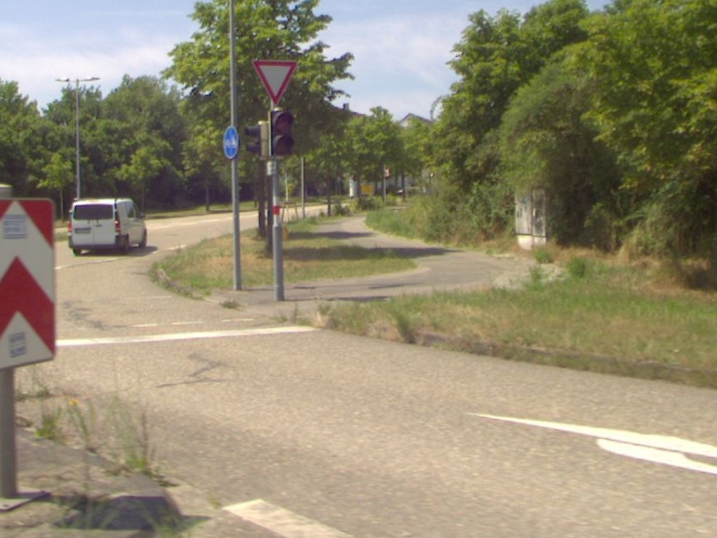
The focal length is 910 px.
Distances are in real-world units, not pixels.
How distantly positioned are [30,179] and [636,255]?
189 ft

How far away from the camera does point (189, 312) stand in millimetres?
14309

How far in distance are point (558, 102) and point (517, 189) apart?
21.6 ft

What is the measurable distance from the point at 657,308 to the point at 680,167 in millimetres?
3587

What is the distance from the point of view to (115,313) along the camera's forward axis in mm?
14158

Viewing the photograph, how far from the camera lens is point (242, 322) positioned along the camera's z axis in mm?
13027

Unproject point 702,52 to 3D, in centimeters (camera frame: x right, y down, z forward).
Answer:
(553, -340, 1553)

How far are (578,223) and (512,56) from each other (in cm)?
838

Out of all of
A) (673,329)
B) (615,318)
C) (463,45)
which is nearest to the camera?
(673,329)

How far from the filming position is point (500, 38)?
28.7m

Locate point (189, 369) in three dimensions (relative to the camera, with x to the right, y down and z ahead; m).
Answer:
(-1.68, 0.96, 8.93)

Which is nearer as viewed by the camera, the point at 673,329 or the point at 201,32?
the point at 673,329

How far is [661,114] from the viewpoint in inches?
644

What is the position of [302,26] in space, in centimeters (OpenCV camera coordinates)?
(-162, -658, 2547)

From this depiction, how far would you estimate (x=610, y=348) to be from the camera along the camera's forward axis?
31.6ft

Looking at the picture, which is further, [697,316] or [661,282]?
[661,282]

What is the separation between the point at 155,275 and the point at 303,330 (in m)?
10.8

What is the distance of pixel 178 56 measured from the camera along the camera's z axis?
2552cm

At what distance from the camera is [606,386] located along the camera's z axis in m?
8.45

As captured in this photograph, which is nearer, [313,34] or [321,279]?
[321,279]

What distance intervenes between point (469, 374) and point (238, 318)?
5.62 metres

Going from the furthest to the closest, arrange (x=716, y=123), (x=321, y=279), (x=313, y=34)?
(x=313, y=34) → (x=321, y=279) → (x=716, y=123)

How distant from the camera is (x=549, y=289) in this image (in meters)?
15.4
